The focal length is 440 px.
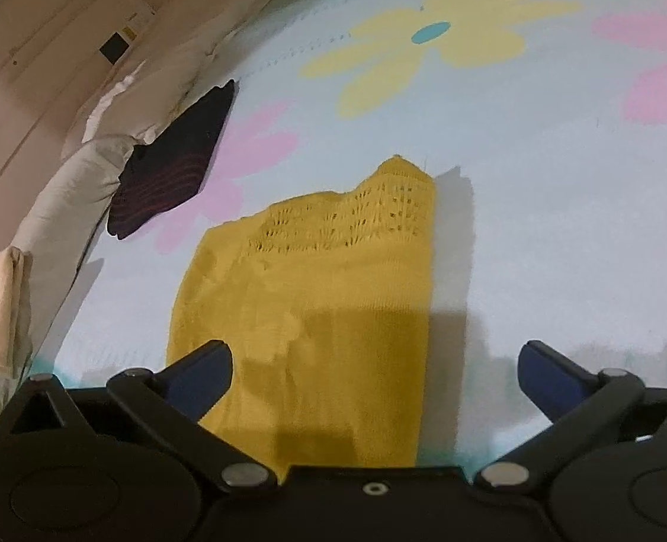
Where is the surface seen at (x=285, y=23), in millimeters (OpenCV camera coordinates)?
(-94, -438, 700)

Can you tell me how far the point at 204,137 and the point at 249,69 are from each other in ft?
0.58

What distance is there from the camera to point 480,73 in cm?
34.7

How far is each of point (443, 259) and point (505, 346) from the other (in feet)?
0.24

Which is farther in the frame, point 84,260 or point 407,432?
point 84,260

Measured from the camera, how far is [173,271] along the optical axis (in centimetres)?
44.3

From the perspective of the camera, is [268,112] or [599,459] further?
[268,112]

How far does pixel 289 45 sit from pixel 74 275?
486 mm

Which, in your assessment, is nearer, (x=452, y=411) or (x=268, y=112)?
(x=452, y=411)

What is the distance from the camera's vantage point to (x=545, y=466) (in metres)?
0.06

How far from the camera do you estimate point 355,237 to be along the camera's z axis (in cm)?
26.9

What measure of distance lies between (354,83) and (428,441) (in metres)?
0.38

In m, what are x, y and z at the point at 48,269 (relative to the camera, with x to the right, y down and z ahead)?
(-0.435, 0.005, 0.574)

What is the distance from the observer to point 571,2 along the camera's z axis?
0.33 metres

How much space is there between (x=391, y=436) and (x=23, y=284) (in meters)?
0.59

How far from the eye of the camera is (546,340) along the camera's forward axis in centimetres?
20.2

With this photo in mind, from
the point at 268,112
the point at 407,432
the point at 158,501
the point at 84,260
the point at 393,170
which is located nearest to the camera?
the point at 158,501

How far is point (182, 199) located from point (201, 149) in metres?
0.08

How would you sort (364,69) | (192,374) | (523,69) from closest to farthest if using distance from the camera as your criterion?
(192,374) < (523,69) < (364,69)

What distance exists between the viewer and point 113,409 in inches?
3.24

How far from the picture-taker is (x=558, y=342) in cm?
19.8

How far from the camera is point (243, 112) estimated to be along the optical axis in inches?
22.27

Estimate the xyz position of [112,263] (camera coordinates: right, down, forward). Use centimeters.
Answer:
(-30.5, -0.7, 55.6)
